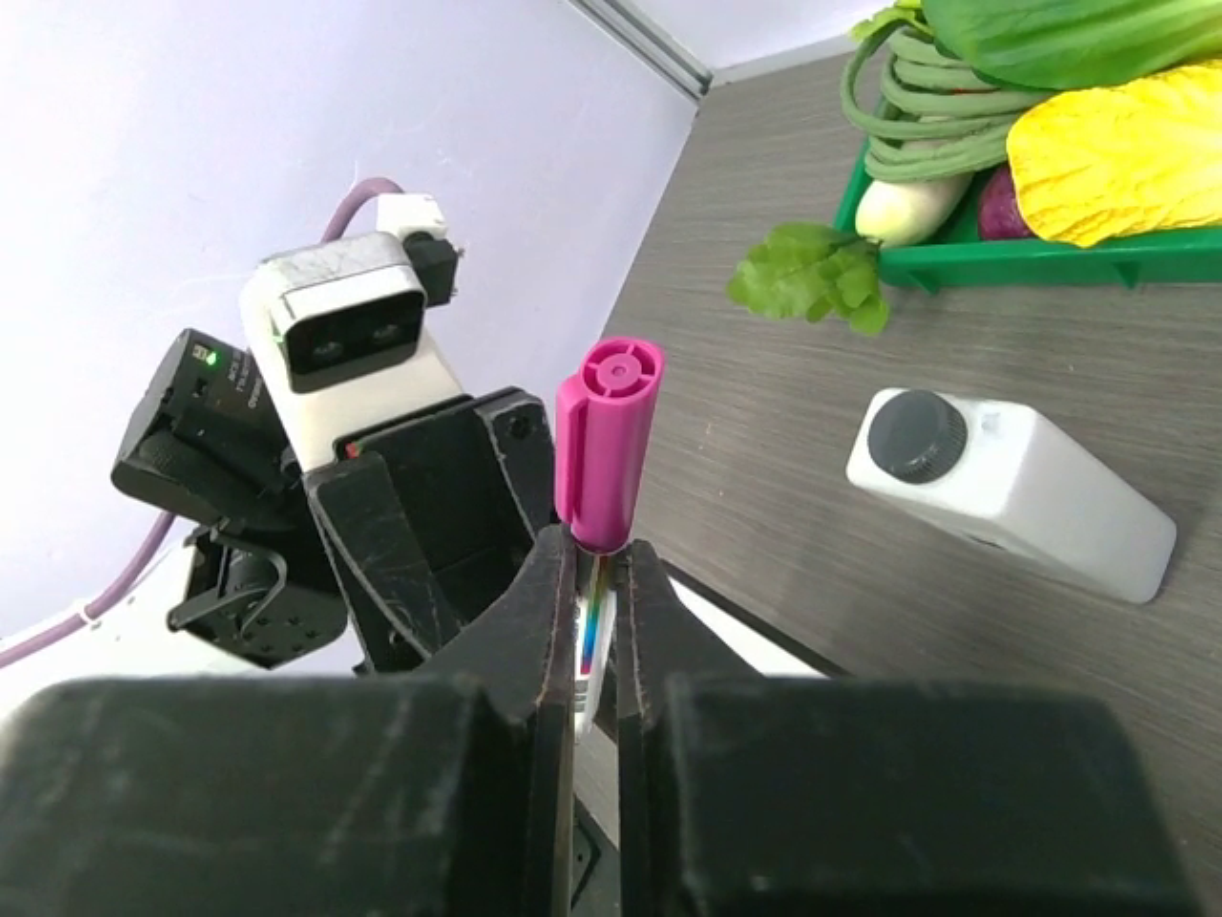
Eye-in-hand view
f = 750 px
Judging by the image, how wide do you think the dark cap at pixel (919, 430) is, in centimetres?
3.5 centimetres
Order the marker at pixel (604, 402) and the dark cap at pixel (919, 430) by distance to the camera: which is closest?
the marker
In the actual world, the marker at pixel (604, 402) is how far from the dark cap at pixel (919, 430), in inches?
8.4 inches
